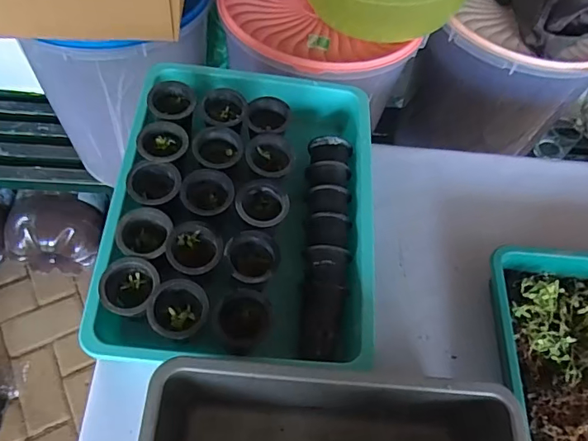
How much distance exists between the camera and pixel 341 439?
1.494 feet

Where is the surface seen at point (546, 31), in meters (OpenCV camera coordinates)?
(0.387, -0.290, 0.761)

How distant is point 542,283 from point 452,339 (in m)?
0.11

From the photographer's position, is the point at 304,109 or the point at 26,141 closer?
the point at 304,109

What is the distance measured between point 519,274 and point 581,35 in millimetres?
470

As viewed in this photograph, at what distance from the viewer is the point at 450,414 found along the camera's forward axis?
456 mm

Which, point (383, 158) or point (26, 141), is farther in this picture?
point (26, 141)

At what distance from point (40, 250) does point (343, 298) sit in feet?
3.17

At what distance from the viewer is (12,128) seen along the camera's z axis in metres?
1.09

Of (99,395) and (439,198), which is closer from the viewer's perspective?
(99,395)

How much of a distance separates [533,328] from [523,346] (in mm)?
22

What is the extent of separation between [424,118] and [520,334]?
0.65 meters

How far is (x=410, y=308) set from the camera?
53.1 cm

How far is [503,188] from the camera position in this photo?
2.010ft

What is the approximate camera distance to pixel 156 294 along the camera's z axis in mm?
430

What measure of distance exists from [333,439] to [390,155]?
0.32m

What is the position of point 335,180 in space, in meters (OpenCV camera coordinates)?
(0.046, -0.045, 0.547)

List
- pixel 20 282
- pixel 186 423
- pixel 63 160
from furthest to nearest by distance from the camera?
1. pixel 20 282
2. pixel 63 160
3. pixel 186 423

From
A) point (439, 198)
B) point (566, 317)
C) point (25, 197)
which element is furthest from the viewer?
point (25, 197)

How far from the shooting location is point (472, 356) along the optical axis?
0.51 metres

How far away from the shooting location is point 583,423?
468 mm

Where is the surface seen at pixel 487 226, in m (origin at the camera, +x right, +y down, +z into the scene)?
(0.231, 0.007, 0.590)

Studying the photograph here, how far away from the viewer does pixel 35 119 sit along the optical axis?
110.8cm
